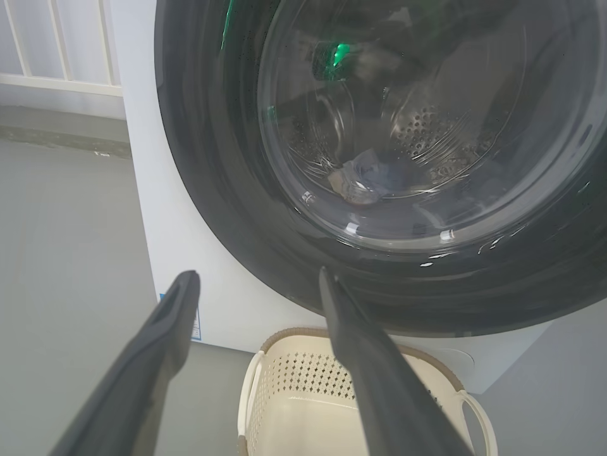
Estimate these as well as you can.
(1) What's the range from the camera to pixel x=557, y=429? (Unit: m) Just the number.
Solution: 0.605
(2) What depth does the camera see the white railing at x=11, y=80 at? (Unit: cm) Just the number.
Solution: 98.9
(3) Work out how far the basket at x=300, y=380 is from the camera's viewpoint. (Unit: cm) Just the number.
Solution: 52.6
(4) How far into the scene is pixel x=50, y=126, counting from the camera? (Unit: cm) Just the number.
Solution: 100.3
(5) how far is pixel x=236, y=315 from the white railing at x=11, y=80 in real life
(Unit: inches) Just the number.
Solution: 49.3
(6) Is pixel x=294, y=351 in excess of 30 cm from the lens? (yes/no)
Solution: yes
